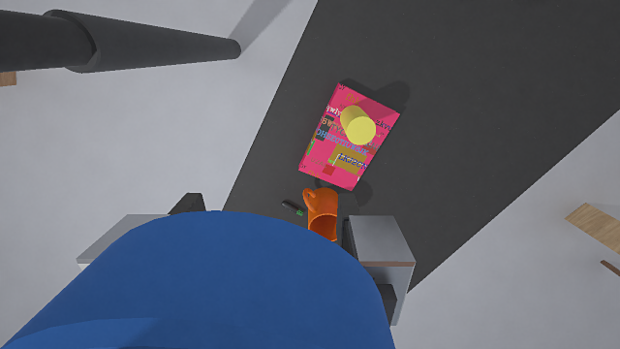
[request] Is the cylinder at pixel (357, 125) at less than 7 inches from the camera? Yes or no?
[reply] no
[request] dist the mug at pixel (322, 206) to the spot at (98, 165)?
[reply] 67.0 inches
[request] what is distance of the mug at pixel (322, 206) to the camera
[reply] 18.1 inches
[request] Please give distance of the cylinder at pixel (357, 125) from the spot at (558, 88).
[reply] 15.9 inches
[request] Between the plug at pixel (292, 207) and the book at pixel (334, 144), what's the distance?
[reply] 7.2 inches
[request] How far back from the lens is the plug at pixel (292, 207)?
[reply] 21.0 inches
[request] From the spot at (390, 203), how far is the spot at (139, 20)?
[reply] 55.4 inches
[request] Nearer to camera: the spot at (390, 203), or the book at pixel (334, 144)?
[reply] the book at pixel (334, 144)
